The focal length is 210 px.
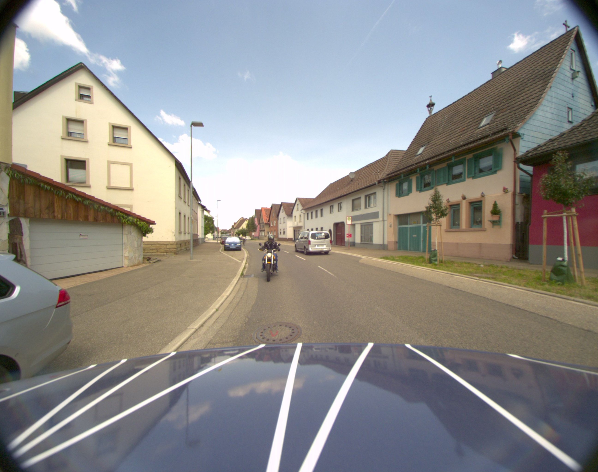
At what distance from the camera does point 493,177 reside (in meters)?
10.5

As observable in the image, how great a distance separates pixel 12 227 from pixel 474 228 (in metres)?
18.1

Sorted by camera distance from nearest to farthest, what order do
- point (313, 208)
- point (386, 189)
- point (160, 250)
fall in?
point (160, 250) < point (386, 189) < point (313, 208)

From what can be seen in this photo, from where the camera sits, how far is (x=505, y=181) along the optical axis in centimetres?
1002

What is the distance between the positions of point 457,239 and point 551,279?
22.5ft

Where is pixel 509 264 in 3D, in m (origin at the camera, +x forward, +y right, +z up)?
(9.69, 9.68, -1.19)

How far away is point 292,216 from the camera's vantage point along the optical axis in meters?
49.2

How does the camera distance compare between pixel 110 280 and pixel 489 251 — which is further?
pixel 489 251

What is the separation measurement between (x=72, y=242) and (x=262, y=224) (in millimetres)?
69150

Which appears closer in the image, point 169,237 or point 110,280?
point 110,280

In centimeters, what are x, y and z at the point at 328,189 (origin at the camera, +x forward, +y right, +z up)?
(3406, 452, 792)

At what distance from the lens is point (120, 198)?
14164mm

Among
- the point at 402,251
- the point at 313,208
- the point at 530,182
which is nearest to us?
the point at 530,182

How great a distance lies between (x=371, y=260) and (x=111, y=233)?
1302cm

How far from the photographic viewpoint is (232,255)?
17.6 meters

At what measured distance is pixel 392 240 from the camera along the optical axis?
17295mm

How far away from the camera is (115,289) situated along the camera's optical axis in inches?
246

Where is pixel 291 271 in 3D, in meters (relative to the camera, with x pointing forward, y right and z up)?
(9.90, -0.40, -1.55)

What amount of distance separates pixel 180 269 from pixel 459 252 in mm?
14941

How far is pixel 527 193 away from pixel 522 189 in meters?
0.47

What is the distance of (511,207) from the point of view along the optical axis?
31.6 feet

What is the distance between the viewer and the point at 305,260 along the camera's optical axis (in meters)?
13.5

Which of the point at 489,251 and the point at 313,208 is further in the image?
the point at 313,208
